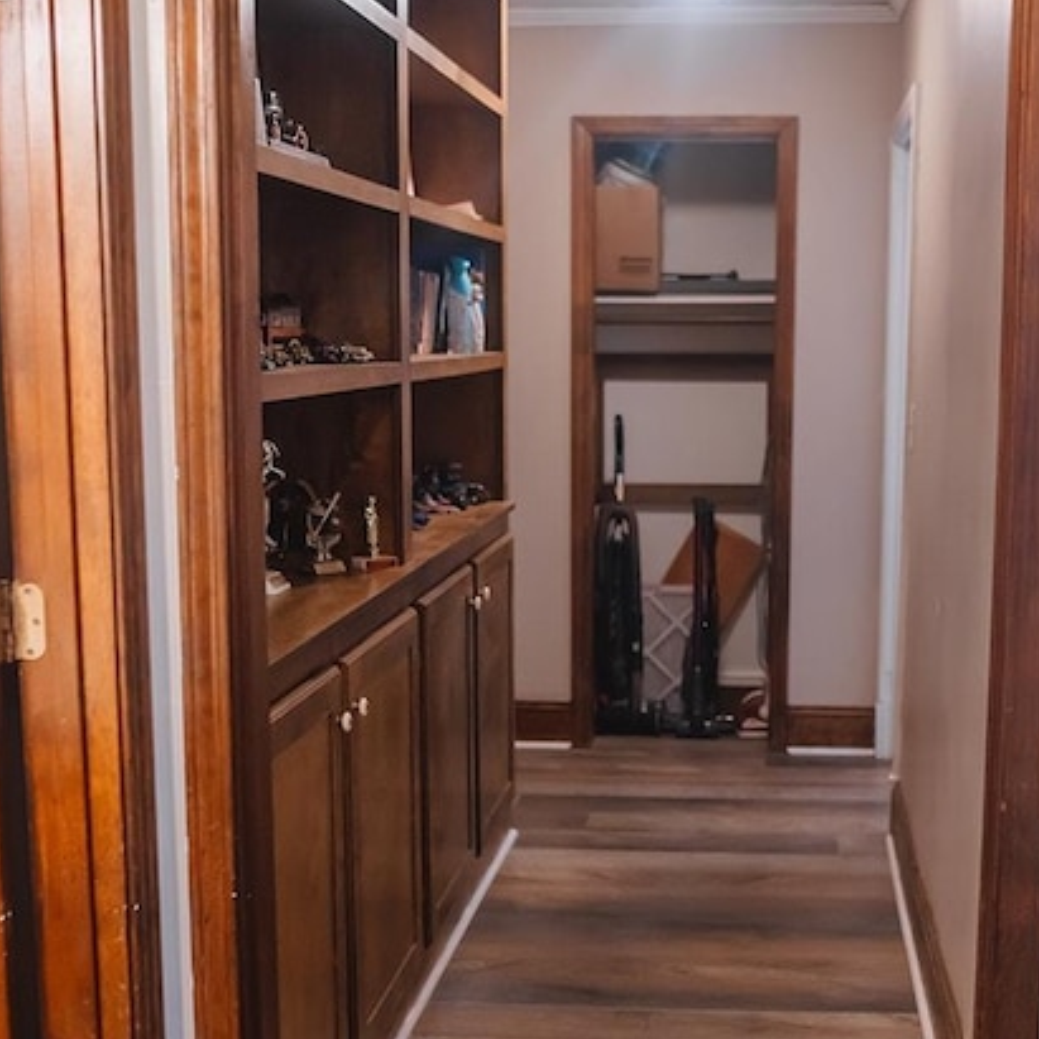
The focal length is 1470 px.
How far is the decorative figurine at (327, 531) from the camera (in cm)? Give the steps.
Endpoints: (324, 495), (326, 568)
Physical span ≈ 14.6 cm
Span in the image = sqrt((326 - 324)^2 + (568 - 495)^2) = 73 px
Depth = focal length * physical span / span in the image = 1470 * 14.6 / 73 = 294.0 cm
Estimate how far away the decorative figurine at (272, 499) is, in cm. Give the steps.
Endpoints: (273, 441), (277, 596)
Physical span ≈ 30.6 cm
Span in the image = sqrt((277 - 273)^2 + (596 - 441)^2) = 155 px
Depth = focal length * physical span / span in the image = 1470 * 30.6 / 155 = 290.2 cm
